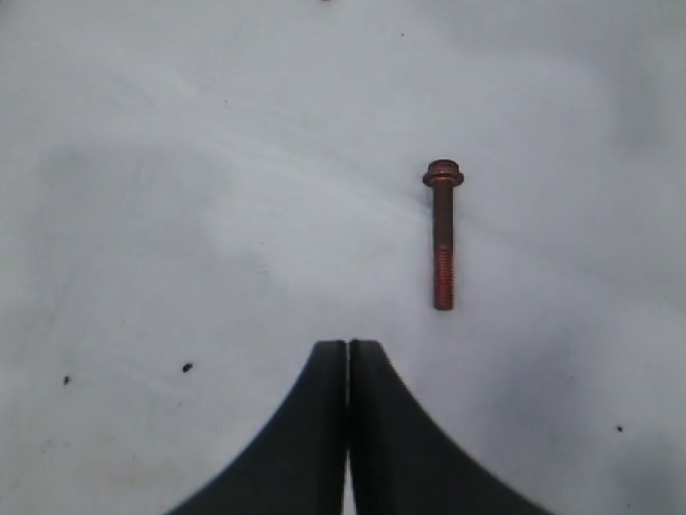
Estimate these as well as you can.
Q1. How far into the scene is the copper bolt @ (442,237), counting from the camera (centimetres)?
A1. 27.5 centimetres

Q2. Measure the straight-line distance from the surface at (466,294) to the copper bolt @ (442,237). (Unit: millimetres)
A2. 31 millimetres

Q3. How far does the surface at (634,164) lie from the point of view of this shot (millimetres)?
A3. 311 millimetres

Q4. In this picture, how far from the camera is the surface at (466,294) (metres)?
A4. 0.278 metres

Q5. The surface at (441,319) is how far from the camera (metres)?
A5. 0.272 metres

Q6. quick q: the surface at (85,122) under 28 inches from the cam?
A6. yes

